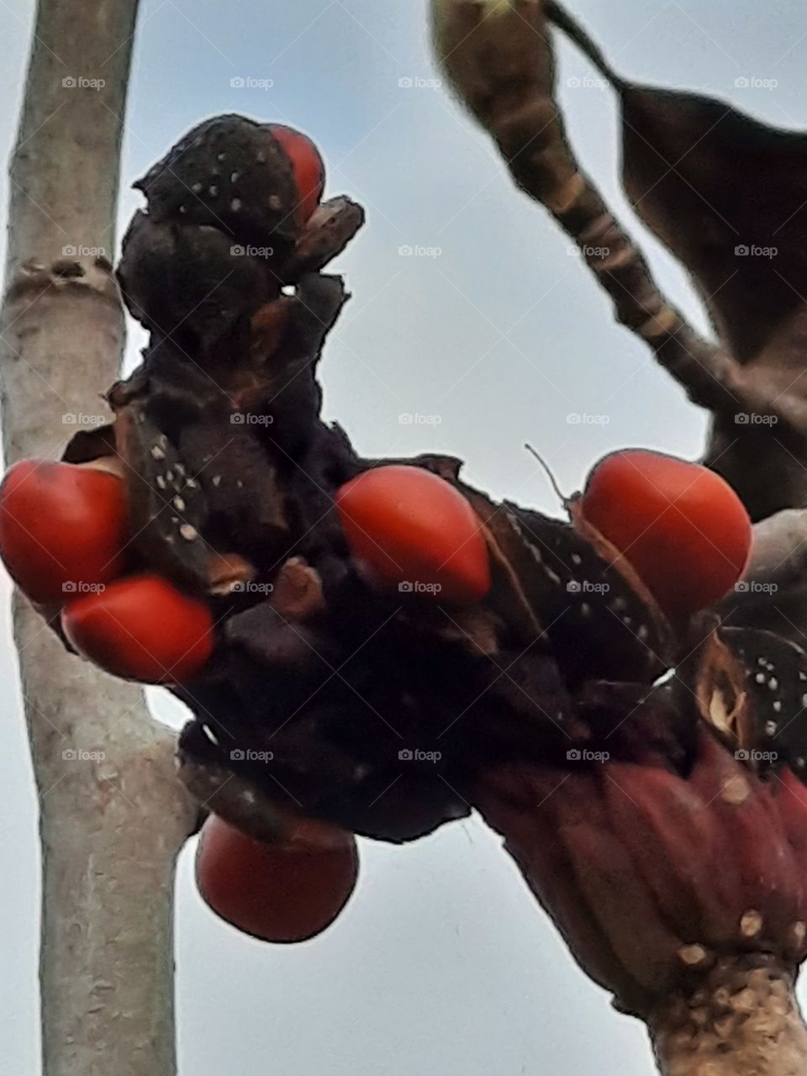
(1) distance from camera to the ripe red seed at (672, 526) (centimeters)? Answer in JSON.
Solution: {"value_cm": 12.3}
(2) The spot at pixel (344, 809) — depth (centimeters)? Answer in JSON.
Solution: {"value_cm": 12.9}
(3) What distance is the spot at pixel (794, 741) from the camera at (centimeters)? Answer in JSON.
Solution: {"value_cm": 13.3}
